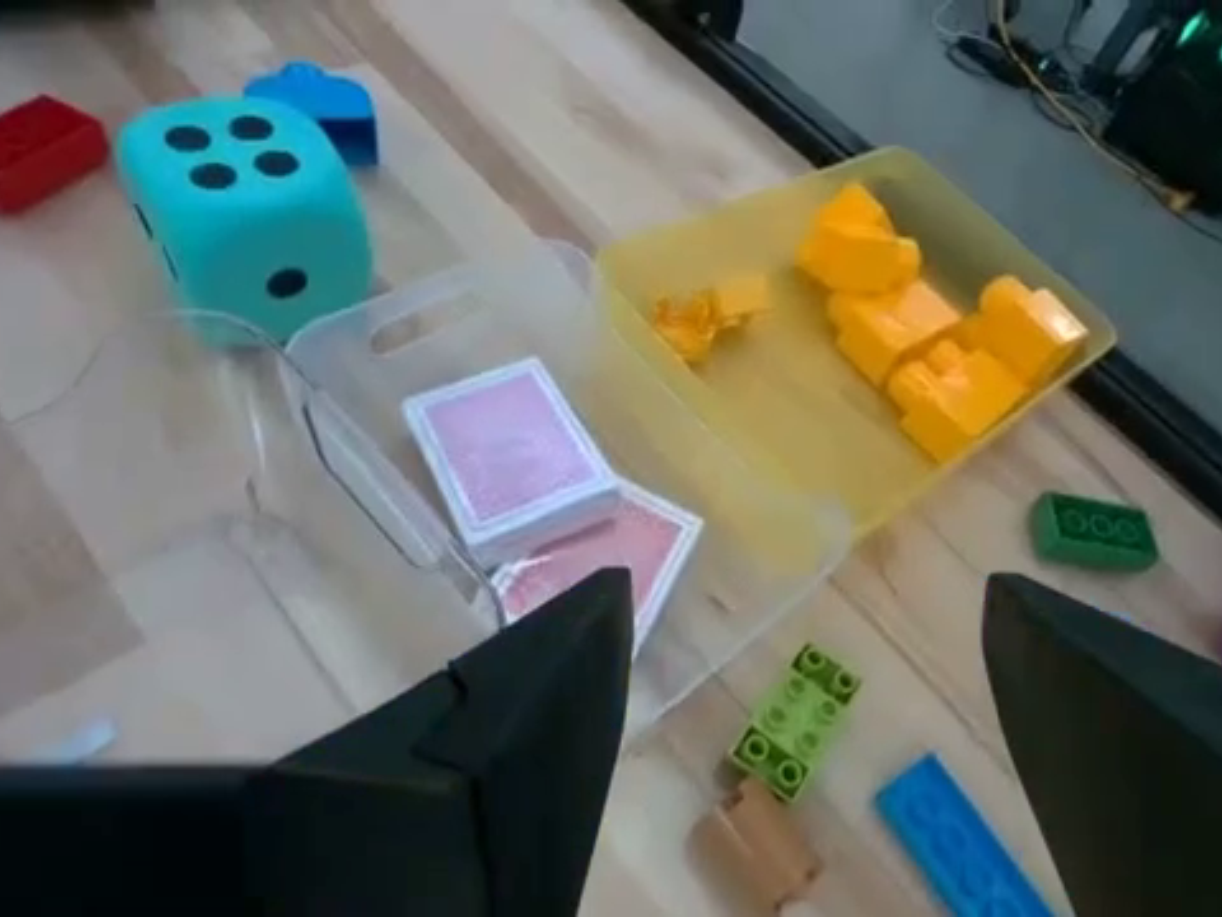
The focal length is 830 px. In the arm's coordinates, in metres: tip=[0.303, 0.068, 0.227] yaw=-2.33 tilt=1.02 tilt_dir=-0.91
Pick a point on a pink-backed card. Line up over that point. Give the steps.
Pink-backed card: at (525, 482)
Where the gripper would land: (598, 904)
Gap right in the picture ≈ -0.050 m
Gap up in the picture ≈ 0.148 m
Picture right, in the arm's axes = (cos(yaw), sin(yaw)) = (cos(-2.33), sin(-2.33)) = (-0.688, -0.725)
Picture up, in the arm's axes = (-sin(yaw), cos(yaw)) = (0.725, -0.688)
Move = gap right · picture right + gap up · picture up = -0.050 · (-0.688, -0.725) + 0.148 · (0.725, -0.688) = (0.142, -0.066) m
Target = tip + move = (0.303, 0.068) + (0.142, -0.066) = (0.445, 0.002) m
Distance to move = √(0.142² + (-0.066)²) = 0.157 m
Lined up before moving (within 0.02 m)? 0.157 ≥ 0.02, so no
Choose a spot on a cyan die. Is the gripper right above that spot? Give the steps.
Cyan die: at (238, 187)
Where the gripper would land: (598, 904)
Gap right in the picture ≈ -0.184 m
Gap up in the picture ≈ 0.242 m
Picture right, in the arm's axes = (cos(yaw), sin(yaw)) = (cos(-2.33), sin(-2.33)) = (-0.688, -0.725)
Picture up, in the arm's axes = (-sin(yaw), cos(yaw)) = (0.725, -0.688)
Move = gap right · picture right + gap up · picture up = -0.184 · (-0.688, -0.725) + 0.242 · (0.725, -0.688) = (0.302, -0.033) m
Target = tip + move = (0.303, 0.068) + (0.302, -0.033) = (0.605, 0.035) m
Distance to move = √(0.302² + (-0.033)²) = 0.304 m
Lined up (within 0.02 m)? 0.304 ≥ 0.02, so no
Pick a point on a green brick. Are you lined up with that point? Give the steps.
Green brick: at (1093, 533)
Where the gripper would land: (598, 904)
Gap right in the picture ≈ 0.245 m
Gap up in the picture ≈ 0.186 m
Picture right, in the arm's axes = (cos(yaw), sin(yaw)) = (cos(-2.33), sin(-2.33)) = (-0.688, -0.725)
Picture up, in the arm's axes = (-sin(yaw), cos(yaw)) = (0.725, -0.688)
Move = gap right · picture right + gap up · picture up = 0.245 · (-0.688, -0.725) + 0.186 · (0.725, -0.688) = (-0.034, -0.306) m
Target = tip + move = (0.303, 0.068) + (-0.034, -0.306) = (0.269, -0.238) m
Distance to move = √((-0.034)² + (-0.306)²) = 0.308 m
Lined up (within 0.02 m)? 0.308 ≥ 0.02, so no
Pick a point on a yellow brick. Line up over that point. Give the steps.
Yellow brick: at (1024, 327)
Where the gripper would land: (598, 904)
Gap right in the picture ≈ 0.208 m
Gap up in the picture ≈ 0.295 m
Picture right, in the arm's axes = (cos(yaw), sin(yaw)) = (cos(-2.33), sin(-2.33)) = (-0.688, -0.725)
Picture up, in the arm's axes = (-sin(yaw), cos(yaw)) = (0.725, -0.688)
Move = gap right · picture right + gap up · picture up = 0.208 · (-0.688, -0.725) + 0.295 · (0.725, -0.688) = (0.071, -0.354) m
Target = tip + move = (0.303, 0.068) + (0.071, -0.354) = (0.374, -0.286) m
Distance to move = √(0.071² + (-0.354)²) = 0.361 m
Lined up before moving (within 0.02 m)? 0.361 ≥ 0.02, so no
